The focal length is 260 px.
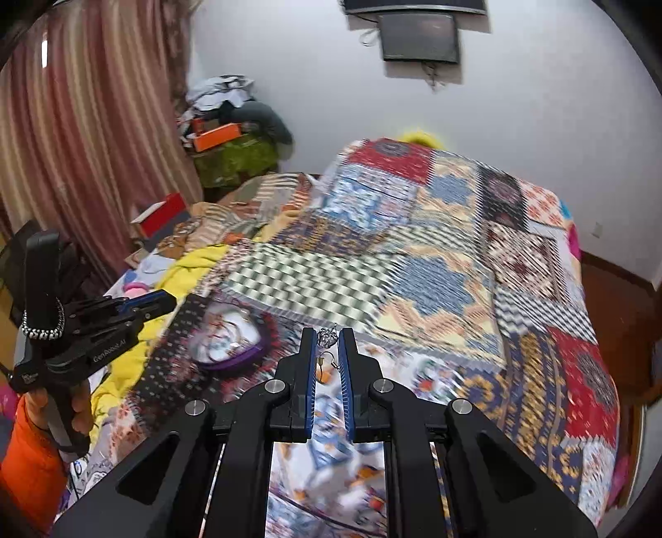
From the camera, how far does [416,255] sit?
15.90 inches

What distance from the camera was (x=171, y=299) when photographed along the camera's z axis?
219mm

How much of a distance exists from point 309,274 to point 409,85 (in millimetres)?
1271

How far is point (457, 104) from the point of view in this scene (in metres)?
0.970

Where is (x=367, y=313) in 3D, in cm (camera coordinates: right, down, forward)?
(5.5, 4.9, 30.9)

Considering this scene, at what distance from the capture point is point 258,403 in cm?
6.7

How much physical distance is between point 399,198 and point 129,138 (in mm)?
1763

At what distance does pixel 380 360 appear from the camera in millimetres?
258

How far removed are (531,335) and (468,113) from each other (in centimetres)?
125.7

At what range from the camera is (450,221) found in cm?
52.3

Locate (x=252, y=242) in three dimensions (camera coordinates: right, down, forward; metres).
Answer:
(-0.142, -0.063, 0.495)

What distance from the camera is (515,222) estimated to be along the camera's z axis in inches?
19.62

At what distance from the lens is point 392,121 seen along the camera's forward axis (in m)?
1.224

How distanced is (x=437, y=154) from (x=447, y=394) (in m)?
0.694

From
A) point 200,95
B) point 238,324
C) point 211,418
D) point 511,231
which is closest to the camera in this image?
point 211,418

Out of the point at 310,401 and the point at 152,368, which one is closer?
the point at 310,401

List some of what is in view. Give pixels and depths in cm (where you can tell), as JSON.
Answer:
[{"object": "round clear-lidded jewelry box", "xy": [230, 337]}, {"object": "beaded bracelet", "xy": [44, 327]}, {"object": "orange sleeve", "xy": [29, 459]}, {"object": "silver crown-shaped earring", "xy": [328, 339], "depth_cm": 29.5}]

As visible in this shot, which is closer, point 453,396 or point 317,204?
point 453,396
